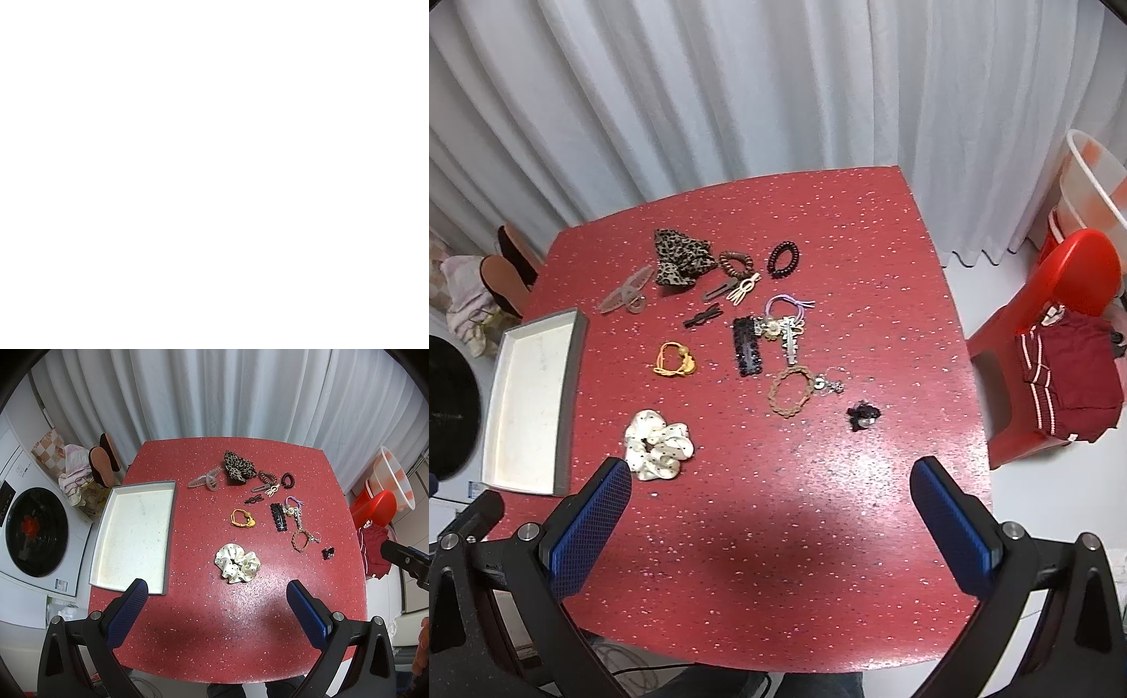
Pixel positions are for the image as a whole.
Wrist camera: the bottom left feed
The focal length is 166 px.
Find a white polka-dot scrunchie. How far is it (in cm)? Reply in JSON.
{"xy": [237, 563], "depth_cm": 34.1}
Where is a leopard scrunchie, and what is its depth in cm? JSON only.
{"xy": [239, 468], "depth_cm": 43.7}
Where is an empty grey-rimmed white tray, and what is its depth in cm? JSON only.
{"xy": [134, 537], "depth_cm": 38.5}
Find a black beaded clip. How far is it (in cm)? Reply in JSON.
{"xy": [279, 517], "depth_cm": 39.4}
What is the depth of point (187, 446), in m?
0.536
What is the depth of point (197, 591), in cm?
33.4
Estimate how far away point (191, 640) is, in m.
0.289
